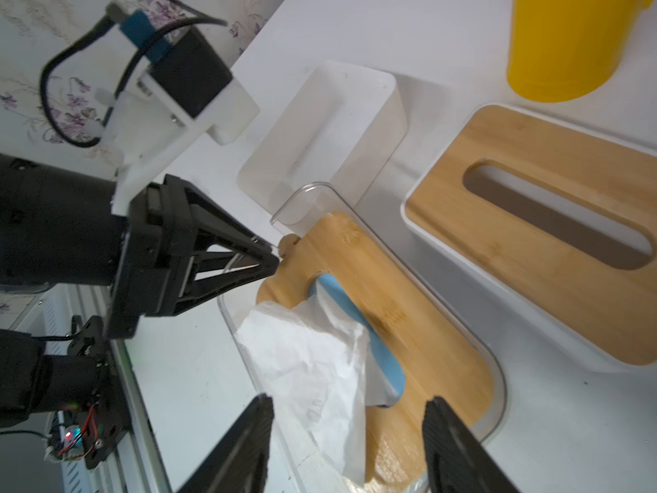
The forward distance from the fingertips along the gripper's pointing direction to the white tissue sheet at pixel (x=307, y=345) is seven centimetres.
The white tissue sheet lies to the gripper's left.
